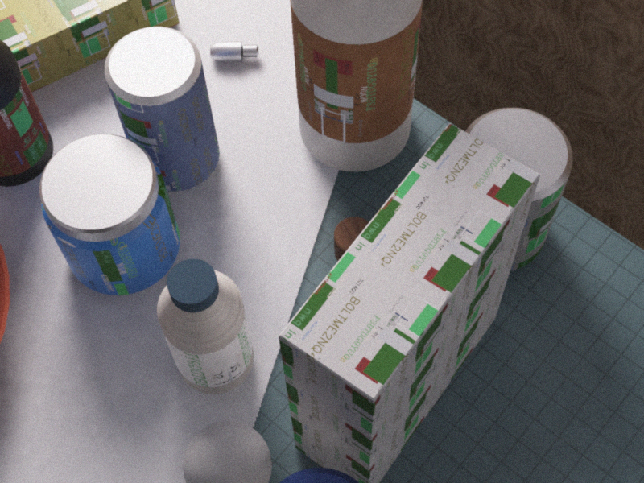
**how far apart the ball near (227,455) and the bottle near (205,327)**
0.081 m

**what depth is the plug near (233,51) at**
0.835 m

**How far back from the lens is the bottle near (205,327)?**
0.631 m

**Of the spot at (33,206) and the jar near (109,213), which sits deeper in the scene?**
The spot at (33,206)

**what depth is the ball near (227,455) at**
0.637 m

